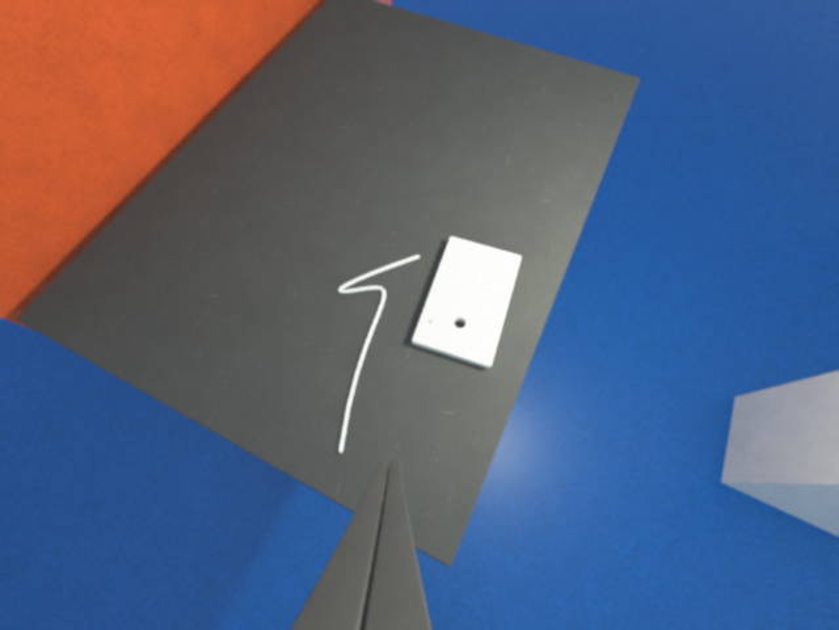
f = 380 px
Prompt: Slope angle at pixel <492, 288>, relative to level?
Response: approx. 0 deg

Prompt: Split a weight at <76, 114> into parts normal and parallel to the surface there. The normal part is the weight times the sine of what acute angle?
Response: approx. 0 deg

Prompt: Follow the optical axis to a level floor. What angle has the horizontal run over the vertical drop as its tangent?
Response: approx. 23 deg

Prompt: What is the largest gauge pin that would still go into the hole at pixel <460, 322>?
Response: approx. 2 centimeters

